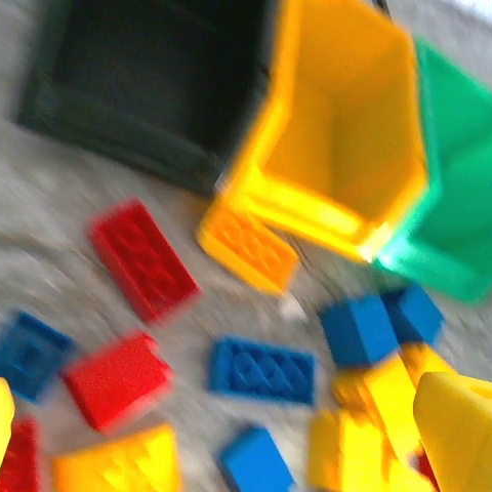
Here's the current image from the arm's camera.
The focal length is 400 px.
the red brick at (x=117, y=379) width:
4 cm
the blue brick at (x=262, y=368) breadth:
3 cm
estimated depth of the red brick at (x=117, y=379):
19 cm
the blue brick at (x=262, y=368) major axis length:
7 cm
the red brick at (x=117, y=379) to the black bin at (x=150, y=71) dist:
21 cm
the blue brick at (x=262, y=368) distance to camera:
23 cm
